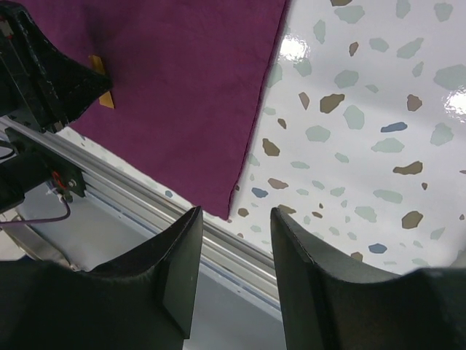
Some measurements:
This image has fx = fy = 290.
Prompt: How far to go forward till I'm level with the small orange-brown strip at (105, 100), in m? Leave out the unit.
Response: 0.205

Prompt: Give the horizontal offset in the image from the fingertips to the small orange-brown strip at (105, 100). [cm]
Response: left 15.6

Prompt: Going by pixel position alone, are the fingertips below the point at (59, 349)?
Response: no

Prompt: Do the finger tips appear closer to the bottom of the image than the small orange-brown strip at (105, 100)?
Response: yes

